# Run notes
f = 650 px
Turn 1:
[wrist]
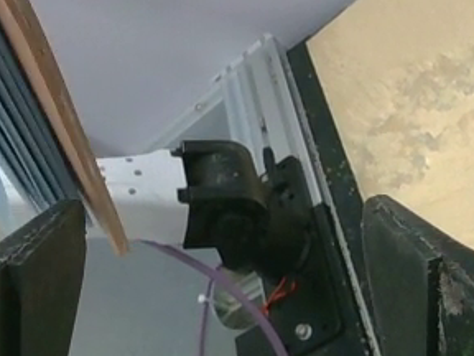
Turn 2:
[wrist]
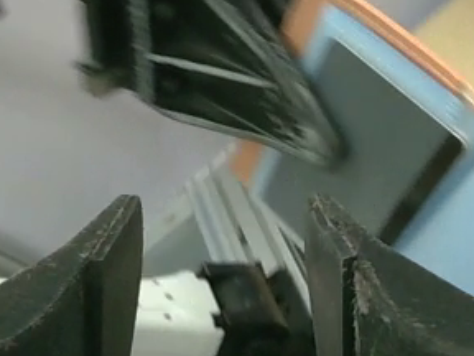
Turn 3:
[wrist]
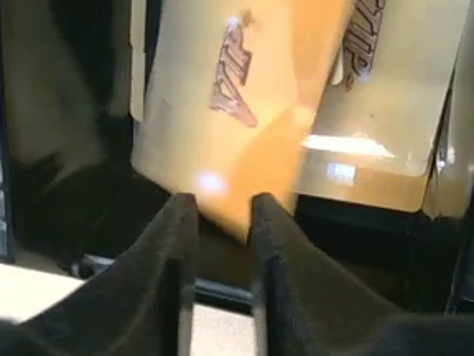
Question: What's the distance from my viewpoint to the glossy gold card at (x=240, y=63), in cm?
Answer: The glossy gold card at (x=240, y=63) appears at a camera distance of 17.8 centimeters.

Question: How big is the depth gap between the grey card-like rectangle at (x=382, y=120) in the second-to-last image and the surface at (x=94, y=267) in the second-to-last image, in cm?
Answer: The difference in camera distance, the grey card-like rectangle at (x=382, y=120) in the second-to-last image minus the surface at (x=94, y=267) in the second-to-last image, is 10.1 centimeters.

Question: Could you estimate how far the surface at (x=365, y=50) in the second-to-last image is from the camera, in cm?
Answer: Measured from the camera, the surface at (x=365, y=50) in the second-to-last image is 19.4 centimeters away.

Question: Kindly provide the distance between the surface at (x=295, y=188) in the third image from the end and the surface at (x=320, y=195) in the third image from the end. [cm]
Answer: Taking depth into account, the surface at (x=295, y=188) in the third image from the end and the surface at (x=320, y=195) in the third image from the end are 2.7 centimeters apart.

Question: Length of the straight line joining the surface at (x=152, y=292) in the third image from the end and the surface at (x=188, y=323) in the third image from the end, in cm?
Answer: The estimated distance from the surface at (x=188, y=323) in the third image from the end to the surface at (x=152, y=292) in the third image from the end is 8.5 centimeters.

